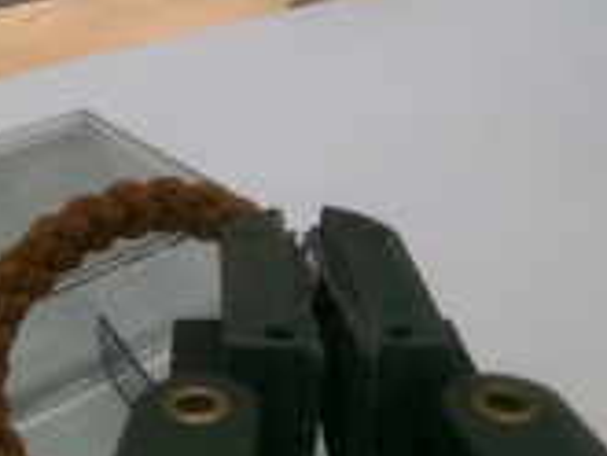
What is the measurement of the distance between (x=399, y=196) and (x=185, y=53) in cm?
14.4

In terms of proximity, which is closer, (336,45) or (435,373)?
(435,373)

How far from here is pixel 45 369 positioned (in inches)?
10.13

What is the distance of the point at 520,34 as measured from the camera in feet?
1.651

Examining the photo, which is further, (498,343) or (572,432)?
(498,343)

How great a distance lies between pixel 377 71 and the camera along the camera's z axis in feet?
1.458

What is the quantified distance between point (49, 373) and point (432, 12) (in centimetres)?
34.8

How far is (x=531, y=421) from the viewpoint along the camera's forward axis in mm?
70

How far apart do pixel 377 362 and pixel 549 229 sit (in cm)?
30.9

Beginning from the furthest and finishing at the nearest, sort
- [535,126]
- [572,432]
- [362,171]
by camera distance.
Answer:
1. [535,126]
2. [362,171]
3. [572,432]

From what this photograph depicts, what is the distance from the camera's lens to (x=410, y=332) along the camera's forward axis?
8.1cm

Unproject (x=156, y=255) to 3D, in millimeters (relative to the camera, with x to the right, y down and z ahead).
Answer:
(-49, 9, 261)

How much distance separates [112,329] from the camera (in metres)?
0.254

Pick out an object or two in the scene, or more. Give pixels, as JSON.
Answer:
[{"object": "brown braided ring", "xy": [49, 296]}]

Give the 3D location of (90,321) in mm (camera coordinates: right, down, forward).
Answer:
(-71, 31, 258)

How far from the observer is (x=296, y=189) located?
14.15 inches

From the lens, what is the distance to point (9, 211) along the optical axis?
31.0 centimetres

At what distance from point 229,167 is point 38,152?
0.085 metres
